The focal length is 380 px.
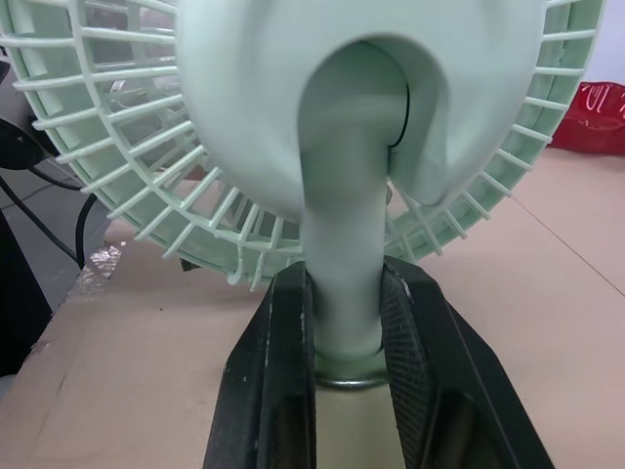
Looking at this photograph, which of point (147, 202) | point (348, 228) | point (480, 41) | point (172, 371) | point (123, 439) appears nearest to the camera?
point (480, 41)

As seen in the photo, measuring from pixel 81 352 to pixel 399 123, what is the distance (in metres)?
0.240

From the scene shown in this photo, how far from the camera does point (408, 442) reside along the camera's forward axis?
0.070m

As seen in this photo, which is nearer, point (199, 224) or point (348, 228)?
point (348, 228)

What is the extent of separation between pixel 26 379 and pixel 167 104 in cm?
20.5

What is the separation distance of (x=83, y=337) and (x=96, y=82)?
0.205 metres

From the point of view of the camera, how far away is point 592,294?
25.7 cm

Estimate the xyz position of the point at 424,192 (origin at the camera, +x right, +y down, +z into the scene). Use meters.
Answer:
(0.019, -0.008, 0.066)

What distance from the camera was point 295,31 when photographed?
53 millimetres

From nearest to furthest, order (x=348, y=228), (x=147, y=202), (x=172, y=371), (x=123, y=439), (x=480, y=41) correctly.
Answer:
(x=480, y=41) < (x=348, y=228) < (x=147, y=202) < (x=123, y=439) < (x=172, y=371)

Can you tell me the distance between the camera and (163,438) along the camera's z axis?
7.12 inches

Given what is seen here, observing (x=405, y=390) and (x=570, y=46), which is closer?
(x=405, y=390)

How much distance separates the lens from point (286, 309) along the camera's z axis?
0.069 metres

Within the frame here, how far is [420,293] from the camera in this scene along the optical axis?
71mm

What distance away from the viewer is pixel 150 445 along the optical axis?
17.8 centimetres

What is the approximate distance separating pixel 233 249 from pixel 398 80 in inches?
2.52

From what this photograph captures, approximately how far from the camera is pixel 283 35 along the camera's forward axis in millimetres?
53

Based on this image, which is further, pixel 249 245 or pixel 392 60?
pixel 249 245

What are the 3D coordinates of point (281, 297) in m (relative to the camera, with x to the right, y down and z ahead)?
(-0.006, 0.011, 0.072)

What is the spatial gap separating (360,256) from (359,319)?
18mm

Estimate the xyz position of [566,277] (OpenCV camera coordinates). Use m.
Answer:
(0.183, 0.028, 0.272)

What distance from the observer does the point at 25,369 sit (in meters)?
0.217
